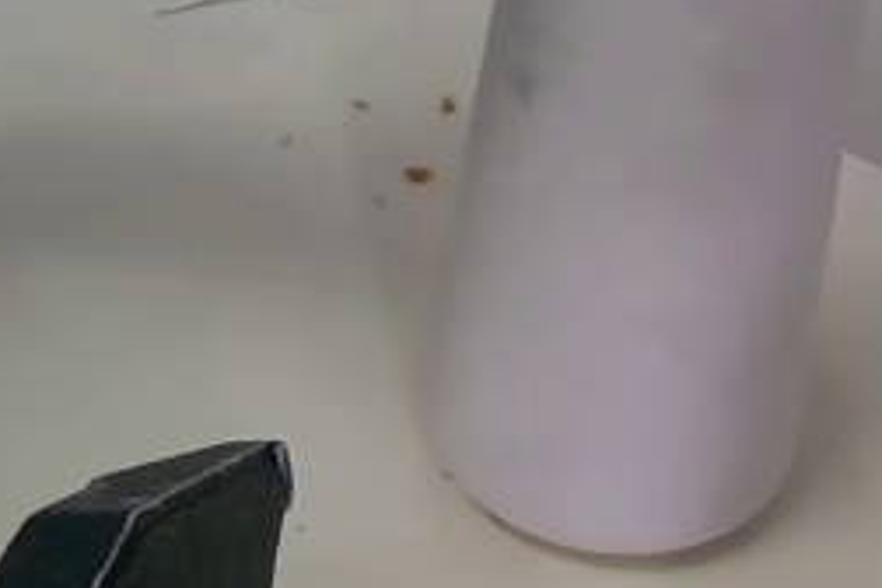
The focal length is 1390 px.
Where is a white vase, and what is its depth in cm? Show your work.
Position in the image: (617, 383)
Edges: (470, 150), (830, 209)
Apparent span = sqrt((830 - 470)**2 + (209 - 150)**2) = 365 px
True span ~ 6.8 cm
Distance from the camera = focal length * true span / apparent span = 1390 * 6.8 / 365 = 25.9 cm
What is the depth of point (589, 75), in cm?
22.6
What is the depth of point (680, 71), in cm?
22.4
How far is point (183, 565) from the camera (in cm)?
8.0
